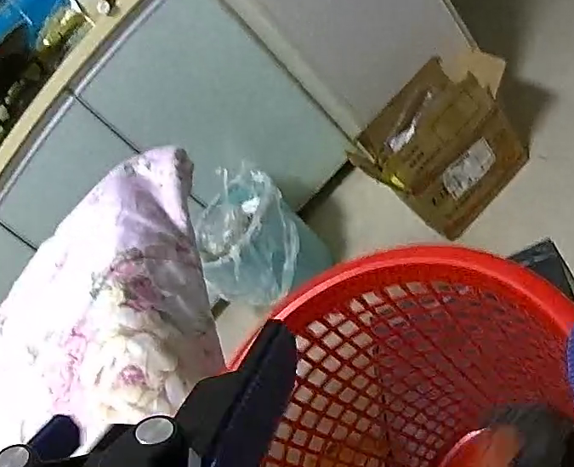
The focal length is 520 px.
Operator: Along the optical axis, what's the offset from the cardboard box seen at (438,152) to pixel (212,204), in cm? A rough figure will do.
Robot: 30 centimeters
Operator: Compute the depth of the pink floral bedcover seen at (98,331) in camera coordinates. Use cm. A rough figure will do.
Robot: 37 centimeters
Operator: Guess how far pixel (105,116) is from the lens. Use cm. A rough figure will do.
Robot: 114 centimeters
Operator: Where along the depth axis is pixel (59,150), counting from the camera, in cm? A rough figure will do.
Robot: 113 centimeters
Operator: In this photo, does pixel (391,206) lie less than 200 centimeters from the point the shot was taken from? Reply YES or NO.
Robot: YES
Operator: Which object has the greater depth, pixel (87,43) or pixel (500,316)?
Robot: pixel (87,43)
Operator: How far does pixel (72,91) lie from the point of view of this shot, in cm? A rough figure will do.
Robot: 109 centimeters
